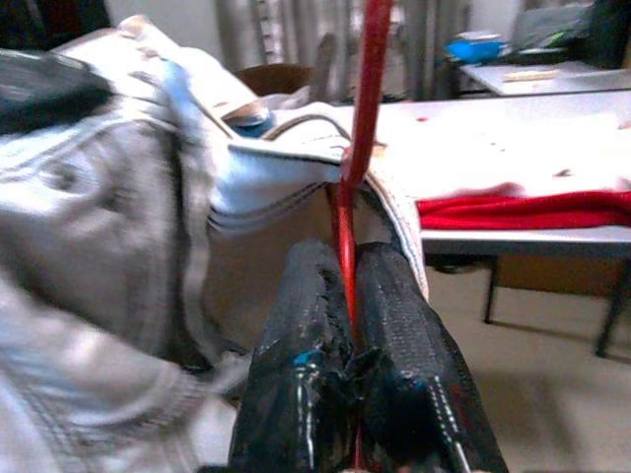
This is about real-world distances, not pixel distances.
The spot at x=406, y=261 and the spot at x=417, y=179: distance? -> roughly 13.6 inches
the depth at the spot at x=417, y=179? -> roughly 16.2 inches
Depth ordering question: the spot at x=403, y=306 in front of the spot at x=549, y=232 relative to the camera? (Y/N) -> Y
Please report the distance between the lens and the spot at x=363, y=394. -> roughly 2.4 inches
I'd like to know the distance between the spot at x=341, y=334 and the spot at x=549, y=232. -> roughly 13.3 inches
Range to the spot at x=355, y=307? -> roughly 2.8 inches
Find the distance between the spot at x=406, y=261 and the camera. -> roughly 3.3 inches
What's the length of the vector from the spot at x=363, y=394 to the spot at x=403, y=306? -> roughly 0.6 inches
